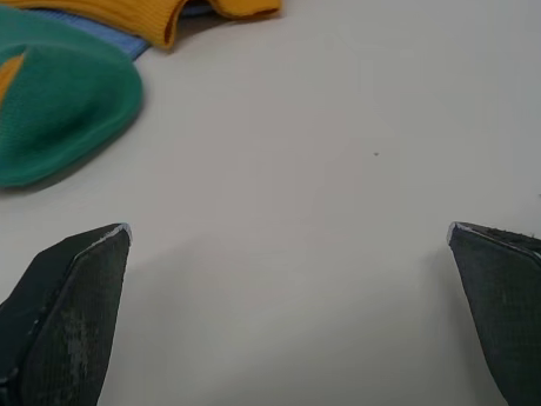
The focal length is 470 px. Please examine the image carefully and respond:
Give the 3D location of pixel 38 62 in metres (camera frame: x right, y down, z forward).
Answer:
(-0.071, -0.043, 0.138)

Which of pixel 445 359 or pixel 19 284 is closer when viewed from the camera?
pixel 19 284

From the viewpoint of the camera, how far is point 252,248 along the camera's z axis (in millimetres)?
113

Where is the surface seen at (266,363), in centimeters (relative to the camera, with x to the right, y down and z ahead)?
(-0.1, 3.3, 9.6)

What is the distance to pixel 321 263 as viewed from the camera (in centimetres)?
11.0

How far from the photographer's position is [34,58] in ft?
0.46

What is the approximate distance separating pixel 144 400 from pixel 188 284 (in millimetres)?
27

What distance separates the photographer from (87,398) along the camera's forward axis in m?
0.08

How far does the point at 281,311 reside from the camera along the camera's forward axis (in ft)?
0.34

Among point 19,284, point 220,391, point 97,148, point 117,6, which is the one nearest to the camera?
point 19,284

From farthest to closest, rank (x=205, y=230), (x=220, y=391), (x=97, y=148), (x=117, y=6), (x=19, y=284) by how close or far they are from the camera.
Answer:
1. (x=117, y=6)
2. (x=97, y=148)
3. (x=205, y=230)
4. (x=220, y=391)
5. (x=19, y=284)

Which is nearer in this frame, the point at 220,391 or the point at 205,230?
the point at 220,391

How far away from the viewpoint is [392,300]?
0.337ft

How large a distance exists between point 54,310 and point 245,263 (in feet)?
0.17

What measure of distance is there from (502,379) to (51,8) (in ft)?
0.73

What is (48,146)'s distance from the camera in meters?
0.14

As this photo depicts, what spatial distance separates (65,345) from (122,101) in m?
0.10

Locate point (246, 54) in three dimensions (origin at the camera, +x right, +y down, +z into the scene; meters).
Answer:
(-0.009, -0.055, 0.170)

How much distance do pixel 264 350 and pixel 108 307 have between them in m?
0.03

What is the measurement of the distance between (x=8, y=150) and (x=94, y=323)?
0.08 meters

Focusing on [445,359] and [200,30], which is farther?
[200,30]

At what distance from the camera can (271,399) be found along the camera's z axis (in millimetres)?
91

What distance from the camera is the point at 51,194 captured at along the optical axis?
0.423 ft
